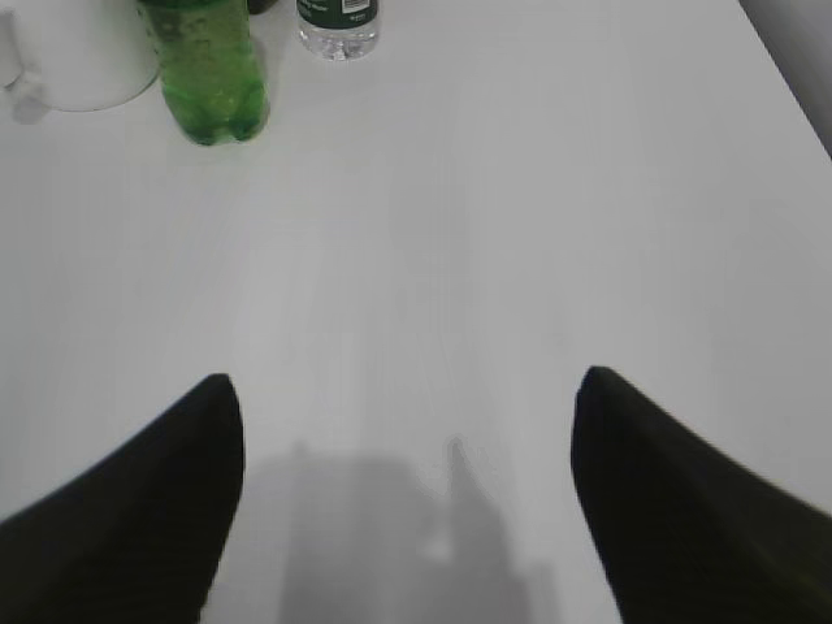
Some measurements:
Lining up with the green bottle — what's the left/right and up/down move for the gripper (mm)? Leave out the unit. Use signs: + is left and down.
105, -32
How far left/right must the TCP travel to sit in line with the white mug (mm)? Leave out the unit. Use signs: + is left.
188
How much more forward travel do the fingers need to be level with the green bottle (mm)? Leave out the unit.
273
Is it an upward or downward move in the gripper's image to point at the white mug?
up
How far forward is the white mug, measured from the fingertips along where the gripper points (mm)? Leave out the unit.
298
